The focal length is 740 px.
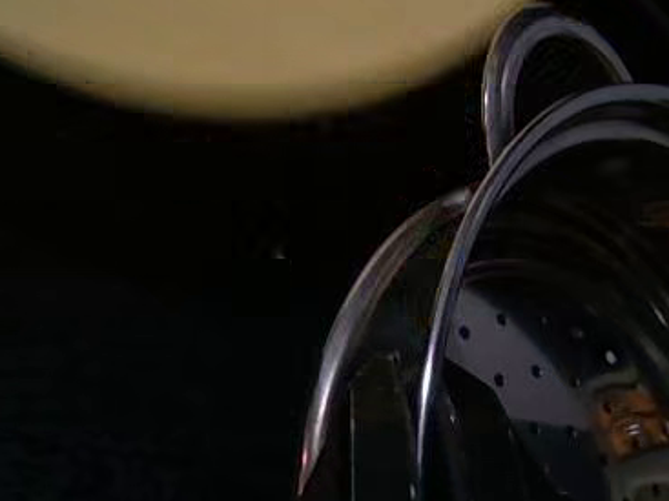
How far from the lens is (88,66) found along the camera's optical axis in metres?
0.143

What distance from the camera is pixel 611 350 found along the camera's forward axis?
7.46 inches

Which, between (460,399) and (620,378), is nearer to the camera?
(460,399)

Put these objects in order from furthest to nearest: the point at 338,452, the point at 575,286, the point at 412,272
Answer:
the point at 575,286, the point at 412,272, the point at 338,452

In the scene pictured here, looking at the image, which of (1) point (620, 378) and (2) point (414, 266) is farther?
(1) point (620, 378)

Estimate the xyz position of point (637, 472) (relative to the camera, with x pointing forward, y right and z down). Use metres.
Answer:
(0.185, 0.078, 0.057)

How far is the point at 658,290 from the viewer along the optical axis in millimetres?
189

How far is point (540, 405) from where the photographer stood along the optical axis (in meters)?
0.175

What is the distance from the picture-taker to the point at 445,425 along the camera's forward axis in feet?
0.261

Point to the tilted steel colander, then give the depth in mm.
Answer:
(642, 450), 187 mm

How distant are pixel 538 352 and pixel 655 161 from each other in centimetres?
5.2

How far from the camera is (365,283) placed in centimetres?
11.1

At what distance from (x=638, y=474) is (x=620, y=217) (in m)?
0.066

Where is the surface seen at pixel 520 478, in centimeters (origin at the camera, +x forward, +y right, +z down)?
(7.4, 1.9, 2.3)

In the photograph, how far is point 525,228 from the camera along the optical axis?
0.552ft

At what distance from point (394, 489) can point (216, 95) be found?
10.0cm

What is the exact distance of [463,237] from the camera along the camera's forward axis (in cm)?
9.1

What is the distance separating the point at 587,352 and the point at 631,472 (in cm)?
3.3
